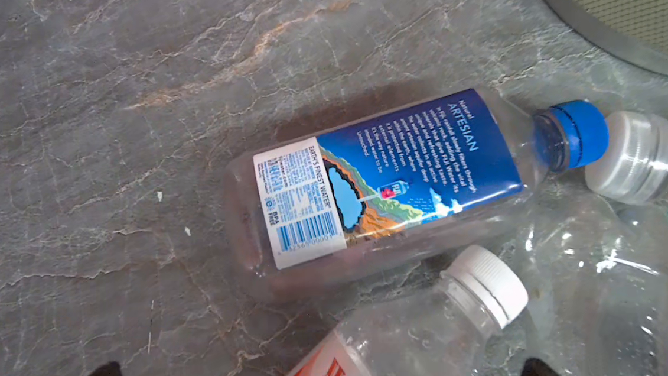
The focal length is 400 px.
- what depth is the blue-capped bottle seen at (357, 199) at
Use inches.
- Around 6.4 in
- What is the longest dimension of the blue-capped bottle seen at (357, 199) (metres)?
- Around 0.178 m
